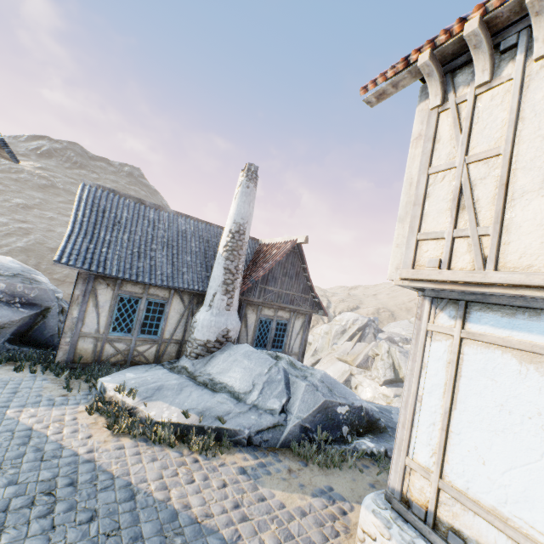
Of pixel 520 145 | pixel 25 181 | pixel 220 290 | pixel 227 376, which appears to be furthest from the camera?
pixel 25 181

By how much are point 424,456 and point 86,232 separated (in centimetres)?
1012

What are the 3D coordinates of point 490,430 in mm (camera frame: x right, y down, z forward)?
(2397, 1736, 2979)

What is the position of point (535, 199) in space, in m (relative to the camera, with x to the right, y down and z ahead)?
(2.54, -0.70, 2.62)

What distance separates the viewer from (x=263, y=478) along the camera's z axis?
205 inches

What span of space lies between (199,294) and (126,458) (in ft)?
19.6

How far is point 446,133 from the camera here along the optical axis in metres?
3.56

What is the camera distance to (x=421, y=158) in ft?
12.3

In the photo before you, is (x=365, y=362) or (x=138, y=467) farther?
(x=365, y=362)

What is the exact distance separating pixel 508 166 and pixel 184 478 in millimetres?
6477

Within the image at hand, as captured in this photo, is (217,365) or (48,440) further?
(217,365)

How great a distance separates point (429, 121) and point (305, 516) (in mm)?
6378

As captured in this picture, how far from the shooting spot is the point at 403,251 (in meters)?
3.77

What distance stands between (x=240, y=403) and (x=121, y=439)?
2730 mm

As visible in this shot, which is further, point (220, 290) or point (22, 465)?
point (220, 290)

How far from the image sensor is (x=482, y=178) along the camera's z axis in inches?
121

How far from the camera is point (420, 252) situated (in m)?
3.51

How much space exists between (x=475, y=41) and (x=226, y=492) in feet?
23.9

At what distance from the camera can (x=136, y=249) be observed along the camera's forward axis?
9.38 metres

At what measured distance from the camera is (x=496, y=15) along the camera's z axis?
2.98 m

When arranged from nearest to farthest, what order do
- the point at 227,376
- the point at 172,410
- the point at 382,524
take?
the point at 382,524
the point at 172,410
the point at 227,376

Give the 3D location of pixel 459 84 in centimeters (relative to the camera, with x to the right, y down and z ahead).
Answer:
(245, -245, 356)

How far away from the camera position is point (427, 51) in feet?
11.5
